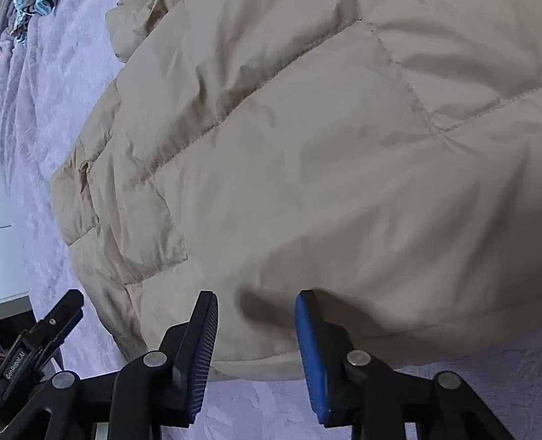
> Let me know the depth of the spot at pixel (511, 262). Measure in cm. Digits only.
8.1
> How far do you reckon the spot at pixel (369, 356) is from the spot at pixel (430, 15) in cm? Digits only.
11.9
> Which one is farther, camera-wise: the spot at pixel (440, 118) or the spot at pixel (54, 115)?
spot at pixel (54, 115)
> Less than 30 centimetres from the camera: is that where the spot at pixel (157, 220) is? True or false?
true
> Is the spot at pixel (369, 356) more remote from the camera than the spot at pixel (79, 330)? True or false?
false
> Less than 4 centimetres between the lens and the spot at pixel (430, 15)? True or false?
false
> What is the direct line distance between the spot at pixel (54, 115) and the spot at pixel (157, 220) in cm? Digits only.
45.5
> Find the distance between the spot at pixel (79, 330) and the spot at pixel (511, 262). Measure in cm. Digits only.
57.5
